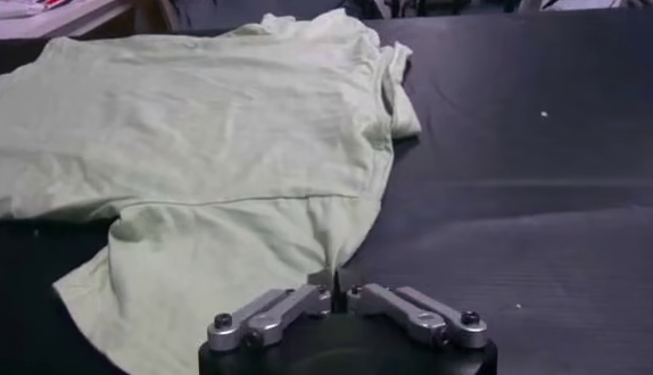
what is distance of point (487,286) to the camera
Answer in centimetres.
Its depth is about 21.1 cm.
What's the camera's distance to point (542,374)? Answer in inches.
The camera is 6.9 in from point (542,374).
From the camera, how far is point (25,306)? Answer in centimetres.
Point (25,306) sits about 21.7 cm away.
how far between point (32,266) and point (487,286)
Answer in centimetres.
Straight line: 28.4 cm.
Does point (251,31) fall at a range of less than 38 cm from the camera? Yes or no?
no
